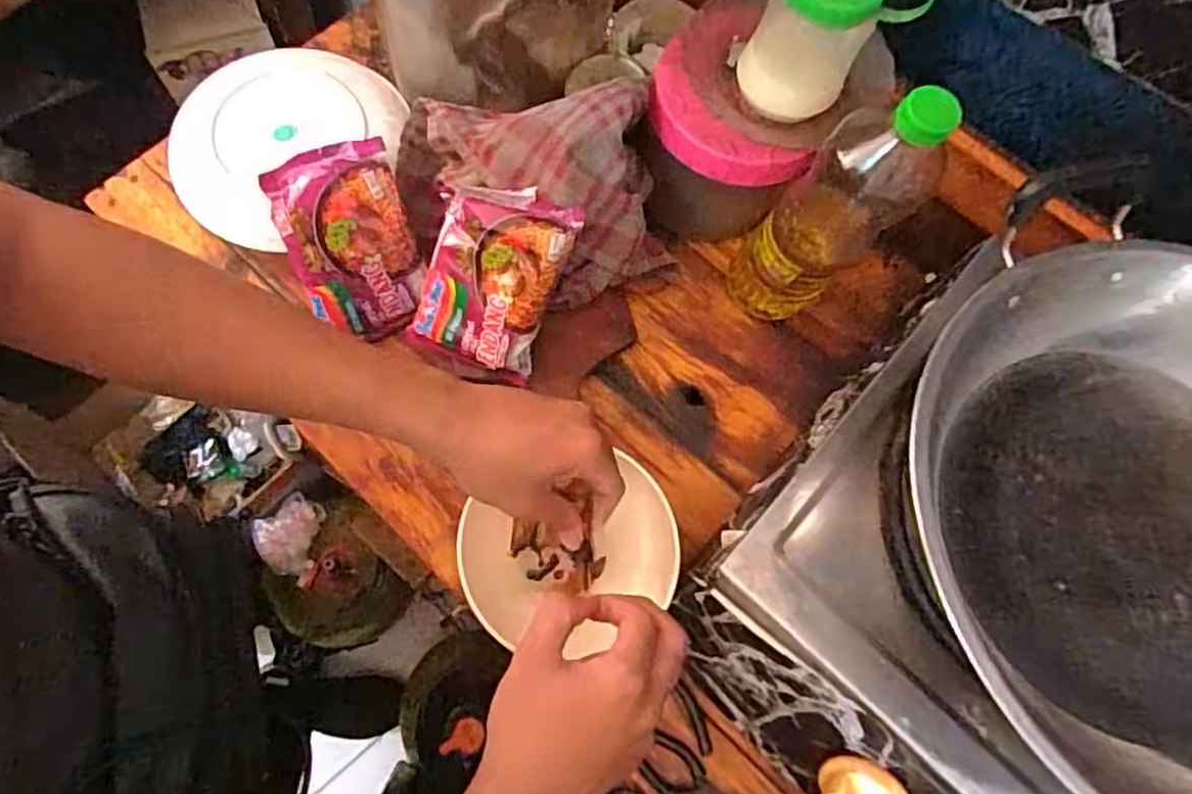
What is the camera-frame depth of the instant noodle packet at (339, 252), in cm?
55.4
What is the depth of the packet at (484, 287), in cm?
53.9
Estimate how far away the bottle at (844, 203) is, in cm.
50.2
